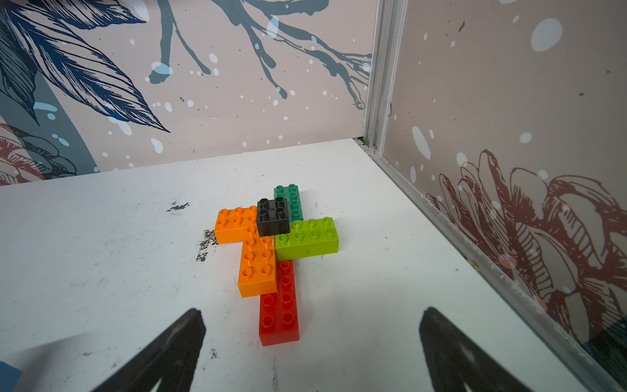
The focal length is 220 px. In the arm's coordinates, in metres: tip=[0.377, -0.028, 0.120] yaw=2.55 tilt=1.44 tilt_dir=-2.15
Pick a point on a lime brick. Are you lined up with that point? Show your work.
Lime brick: at (307, 239)
Where the gripper would land, going straight down: below the picture
Offset right in the picture ≈ -0.007 m
Offset up in the picture ≈ 0.111 m
Picture right, in the arm's axes = (cos(yaw), sin(yaw)) = (cos(2.55), sin(2.55)) = (-0.830, 0.558)
Picture up, in the arm's axes = (-sin(yaw), cos(yaw)) = (-0.558, -0.830)
Move = offset right · picture right + offset up · picture up = -0.007 · (-0.830, 0.558) + 0.111 · (-0.558, -0.830) = (-0.056, -0.096) m
New position = tip + move = (0.377, -0.028) + (-0.056, -0.096) = (0.321, -0.124) m
Length of the move = √((-0.056)² + (-0.096)²) = 0.111 m
Lined up (within 0.02 m)? 0.111 ≥ 0.02, so no
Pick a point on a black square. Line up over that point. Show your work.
Black square: at (271, 218)
Where the gripper would land, going straight down: below the picture
Offset right in the picture ≈ -0.044 m
Offset up in the picture ≈ 0.121 m
Picture right, in the arm's axes = (cos(yaw), sin(yaw)) = (cos(2.55), sin(2.55)) = (-0.830, 0.558)
Picture up, in the arm's axes = (-sin(yaw), cos(yaw)) = (-0.558, -0.830)
Move = offset right · picture right + offset up · picture up = -0.044 · (-0.830, 0.558) + 0.121 · (-0.558, -0.830) = (-0.031, -0.125) m
New position = tip + move = (0.377, -0.028) + (-0.031, -0.125) = (0.346, -0.153) m
Length of the move = √((-0.031)² + (-0.125)²) = 0.129 m
Already lined up (within 0.02 m)? 0.129 ≥ 0.02, so no
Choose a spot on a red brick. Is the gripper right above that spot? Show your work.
Red brick: at (278, 312)
Where the gripper would land, going straight down: below the picture
Offset right in the picture ≈ -0.031 m
Offset up in the picture ≈ 0.051 m
Picture right, in the arm's axes = (cos(yaw), sin(yaw)) = (cos(2.55), sin(2.55)) = (-0.830, 0.558)
Picture up, in the arm's axes = (-sin(yaw), cos(yaw)) = (-0.558, -0.830)
Move = offset right · picture right + offset up · picture up = -0.031 · (-0.830, 0.558) + 0.051 · (-0.558, -0.830) = (-0.003, -0.060) m
New position = tip + move = (0.377, -0.028) + (-0.003, -0.060) = (0.374, -0.088) m
Length of the move = √((-0.003)² + (-0.060)²) = 0.060 m
Lined up (within 0.02 m)? 0.060 ≥ 0.02, so no
